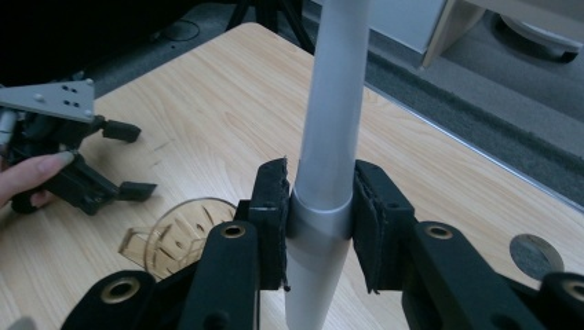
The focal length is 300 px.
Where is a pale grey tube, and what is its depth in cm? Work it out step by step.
Location: (318, 222)
Edges: (300, 162), (353, 167)
Size in the image = sqrt((353 - 300)**2 + (167 - 162)**2) = 53 px
Actual size ~ 1.5 cm
Distance from the camera = focal length * actual size / size in the image = 300 * 1.5 / 53 = 8.5 cm
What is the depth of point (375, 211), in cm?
7.9
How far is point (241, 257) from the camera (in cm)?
6.2
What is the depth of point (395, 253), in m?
0.076
